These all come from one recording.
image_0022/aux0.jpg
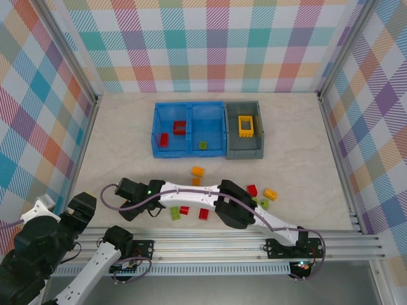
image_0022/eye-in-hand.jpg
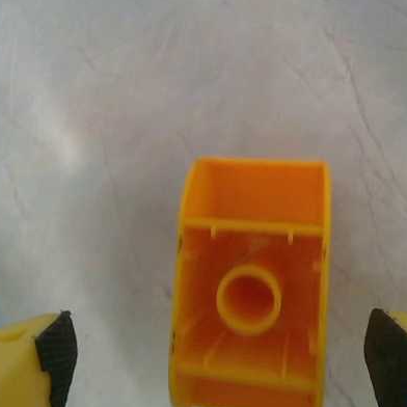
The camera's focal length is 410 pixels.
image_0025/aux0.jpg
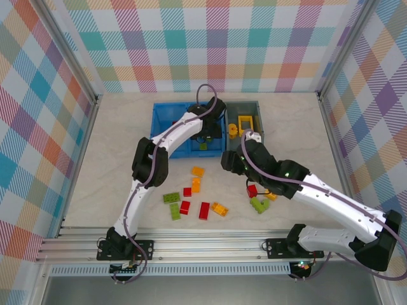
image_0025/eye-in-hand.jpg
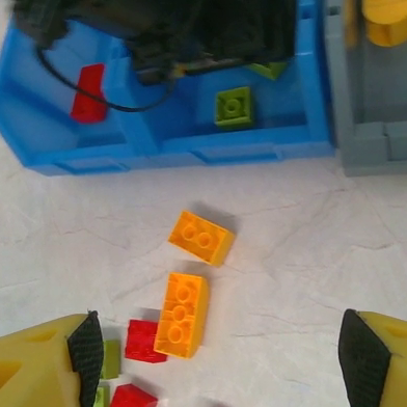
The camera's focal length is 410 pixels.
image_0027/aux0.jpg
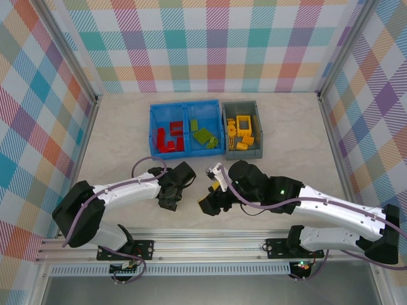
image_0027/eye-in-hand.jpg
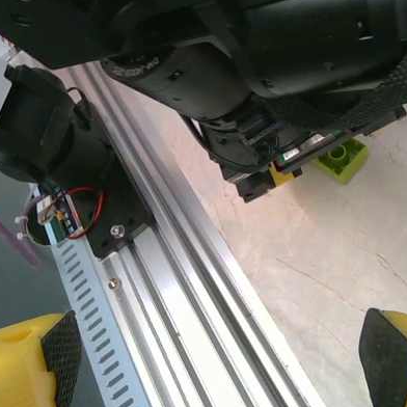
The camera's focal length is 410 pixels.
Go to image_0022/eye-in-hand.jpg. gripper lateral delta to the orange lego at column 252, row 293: 0.3 inches right
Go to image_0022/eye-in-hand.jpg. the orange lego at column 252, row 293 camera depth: 3.5 inches
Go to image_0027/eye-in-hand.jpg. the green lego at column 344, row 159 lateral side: right
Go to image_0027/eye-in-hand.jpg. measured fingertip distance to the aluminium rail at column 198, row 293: 10.2 inches
